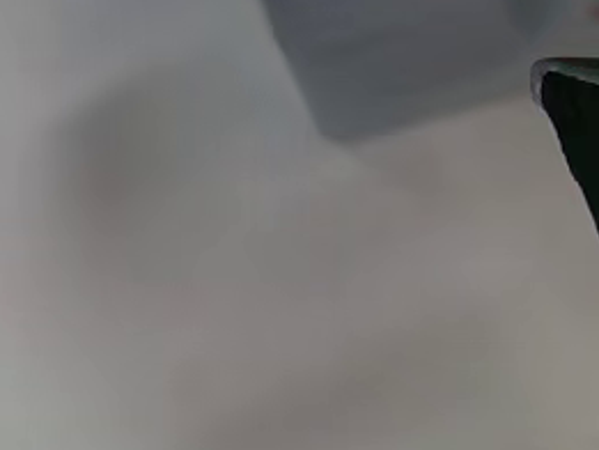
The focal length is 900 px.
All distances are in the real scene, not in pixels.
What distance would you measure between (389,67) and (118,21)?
0.159 ft

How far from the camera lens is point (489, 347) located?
4.53 inches

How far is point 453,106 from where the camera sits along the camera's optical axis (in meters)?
0.121

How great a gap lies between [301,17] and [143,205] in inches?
1.96

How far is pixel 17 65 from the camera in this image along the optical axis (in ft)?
0.430

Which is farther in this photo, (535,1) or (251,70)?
(251,70)

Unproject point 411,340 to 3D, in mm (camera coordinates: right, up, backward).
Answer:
(13, -14, -118)

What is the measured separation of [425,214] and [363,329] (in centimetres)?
1.7

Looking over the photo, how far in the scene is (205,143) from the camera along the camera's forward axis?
12.7cm

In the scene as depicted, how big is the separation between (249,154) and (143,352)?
0.030 m

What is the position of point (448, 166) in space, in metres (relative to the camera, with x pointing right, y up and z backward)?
(0.019, 0.008, -0.121)

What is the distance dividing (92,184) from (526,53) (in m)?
0.060

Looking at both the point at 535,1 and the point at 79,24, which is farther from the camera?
the point at 79,24

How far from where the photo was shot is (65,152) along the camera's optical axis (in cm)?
12.8

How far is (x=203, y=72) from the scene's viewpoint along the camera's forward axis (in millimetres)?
129

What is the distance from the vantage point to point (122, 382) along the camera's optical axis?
12.1 centimetres

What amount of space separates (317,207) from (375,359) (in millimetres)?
21

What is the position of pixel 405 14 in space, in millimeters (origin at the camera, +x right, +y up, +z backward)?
(10, 20, -86)

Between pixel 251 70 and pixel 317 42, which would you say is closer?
pixel 317 42

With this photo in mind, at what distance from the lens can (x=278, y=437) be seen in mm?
118

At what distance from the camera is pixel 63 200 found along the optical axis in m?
0.126
